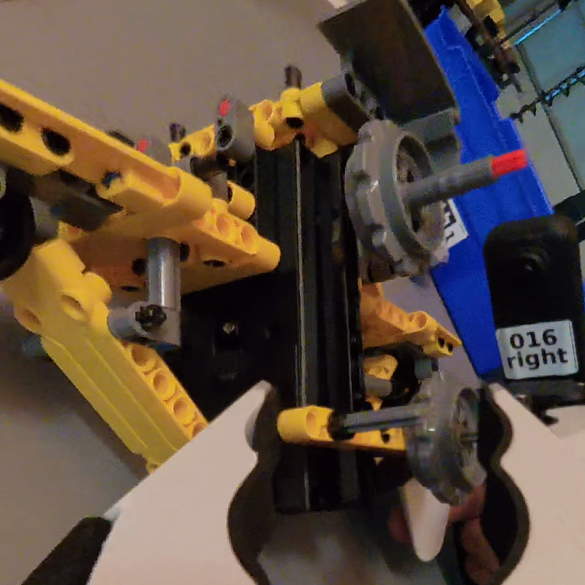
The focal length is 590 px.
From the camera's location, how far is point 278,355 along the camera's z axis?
0.154 m

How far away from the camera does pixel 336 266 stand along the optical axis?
6.51 inches

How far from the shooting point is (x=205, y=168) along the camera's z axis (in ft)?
0.596

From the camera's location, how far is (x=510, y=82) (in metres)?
4.967

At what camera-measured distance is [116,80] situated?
297mm

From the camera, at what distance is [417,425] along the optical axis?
5.32 inches

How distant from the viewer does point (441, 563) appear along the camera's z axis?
0.978ft

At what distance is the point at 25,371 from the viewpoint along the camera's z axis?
0.178m
